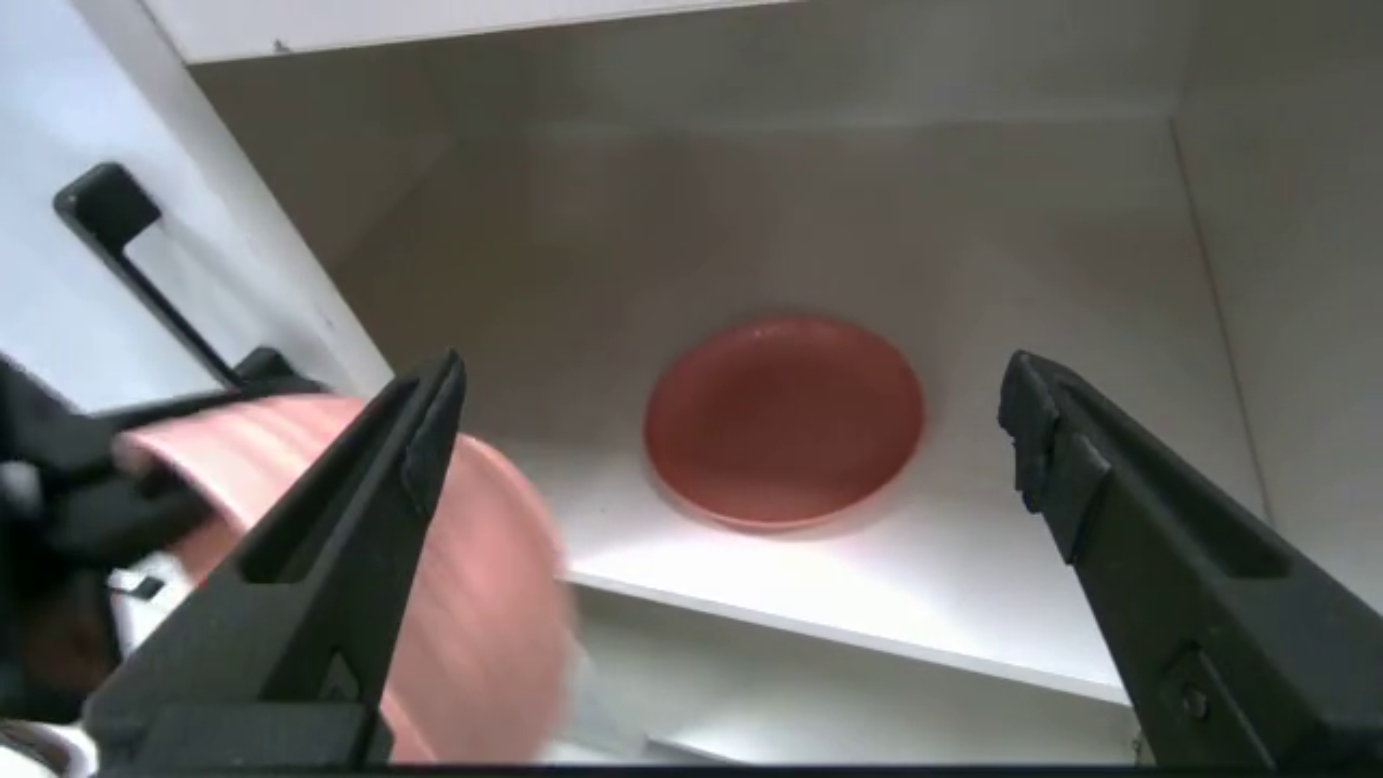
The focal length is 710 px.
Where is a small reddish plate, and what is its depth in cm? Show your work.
Location: (785, 407)
Edges: (670, 487), (899, 352)
Size in the image = sqrt((899 - 670)**2 + (487 - 352)**2) = 266 px
True size ~ 15.0 cm
Depth = focal length * true size / size in the image = 710 * 15.0 / 266 = 40.0 cm
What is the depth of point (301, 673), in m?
0.069
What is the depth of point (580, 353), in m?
0.480
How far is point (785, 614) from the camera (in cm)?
33.3
